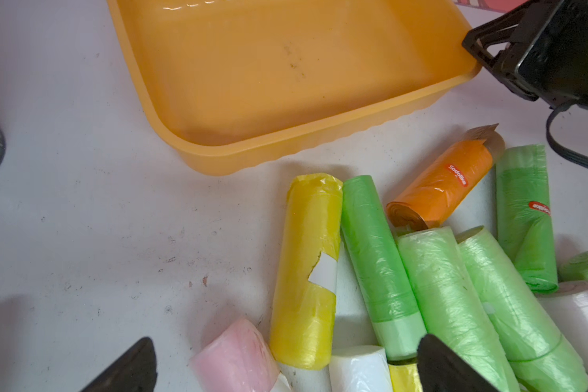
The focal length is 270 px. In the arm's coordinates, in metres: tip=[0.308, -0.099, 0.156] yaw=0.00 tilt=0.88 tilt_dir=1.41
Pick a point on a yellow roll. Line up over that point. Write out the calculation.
Yellow roll: pixel (307, 268)
Where the gripper would land: (256, 338)
Gap right in the picture ≈ 0.038 m
Gap up in the picture ≈ 0.045 m
Picture right, in the arm's axes = (cos(yaw), sin(yaw)) = (cos(0.00), sin(0.00)) = (1.000, 0.000)
Picture up, in the arm's axes = (-sin(yaw), cos(yaw)) = (0.000, 1.000)
Move = gap right × picture right + gap up × picture up = 0.038 × (1.000, 0.000) + 0.045 × (0.000, 1.000) = (0.038, 0.045) m
New position = tip + move = (0.308, -0.099) + (0.038, 0.045) = (0.346, -0.054) m
Length of the move = √(0.038² + 0.045²) = 0.059 m
Lined up before moving (within 0.02 m)? 0.059 ≥ 0.02, so no
